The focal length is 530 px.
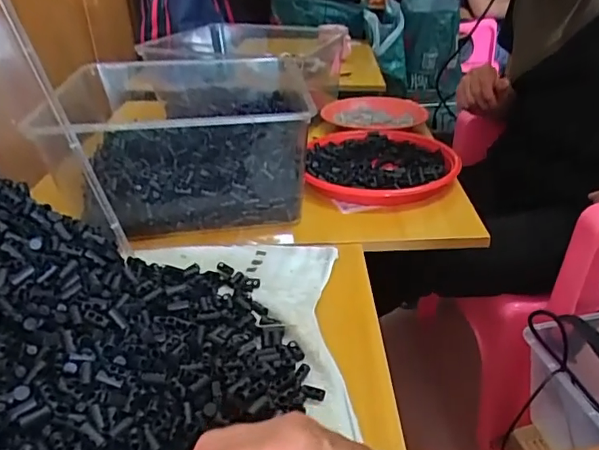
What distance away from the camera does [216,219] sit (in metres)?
0.64

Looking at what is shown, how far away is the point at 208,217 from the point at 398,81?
4.338ft

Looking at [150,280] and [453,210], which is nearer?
[150,280]

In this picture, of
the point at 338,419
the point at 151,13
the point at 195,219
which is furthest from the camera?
the point at 151,13

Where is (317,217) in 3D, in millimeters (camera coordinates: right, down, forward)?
(25, -10, 695)

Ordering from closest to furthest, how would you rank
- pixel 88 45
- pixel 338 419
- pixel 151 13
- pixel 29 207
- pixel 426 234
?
pixel 338 419
pixel 29 207
pixel 426 234
pixel 151 13
pixel 88 45

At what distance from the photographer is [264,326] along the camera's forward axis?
0.48m

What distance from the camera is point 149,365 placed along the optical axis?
403 millimetres

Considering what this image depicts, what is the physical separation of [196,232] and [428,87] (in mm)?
1450

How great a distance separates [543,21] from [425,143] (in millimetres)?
263

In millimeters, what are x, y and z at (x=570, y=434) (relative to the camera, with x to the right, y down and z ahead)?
(343, 266, 622)

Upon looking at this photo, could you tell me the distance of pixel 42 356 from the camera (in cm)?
39.7

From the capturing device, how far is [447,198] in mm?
695

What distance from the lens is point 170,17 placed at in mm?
1210

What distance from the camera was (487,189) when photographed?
76.8 centimetres

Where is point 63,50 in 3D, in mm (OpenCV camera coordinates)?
(-610, -457, 1503)

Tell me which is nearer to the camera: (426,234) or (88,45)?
(426,234)

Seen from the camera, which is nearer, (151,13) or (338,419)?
(338,419)

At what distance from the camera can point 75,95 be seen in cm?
80.9

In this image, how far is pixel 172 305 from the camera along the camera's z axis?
478 millimetres

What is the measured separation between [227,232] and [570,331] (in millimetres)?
475

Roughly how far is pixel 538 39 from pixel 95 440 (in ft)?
2.64

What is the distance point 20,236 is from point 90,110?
0.40 m
